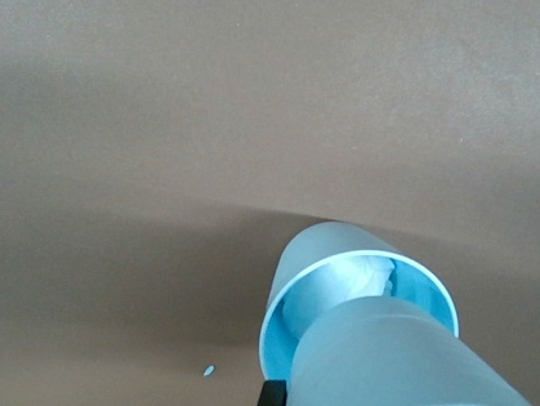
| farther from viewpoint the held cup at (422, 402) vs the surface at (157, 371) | the surface at (157, 371) |
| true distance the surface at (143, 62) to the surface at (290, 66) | 7 cm |
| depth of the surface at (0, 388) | 27 cm |
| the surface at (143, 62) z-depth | 24 cm |
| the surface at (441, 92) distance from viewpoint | 24 cm |
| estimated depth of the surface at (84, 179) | 25 cm |
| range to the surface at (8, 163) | 25 cm |
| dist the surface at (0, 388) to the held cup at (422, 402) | 25 cm |
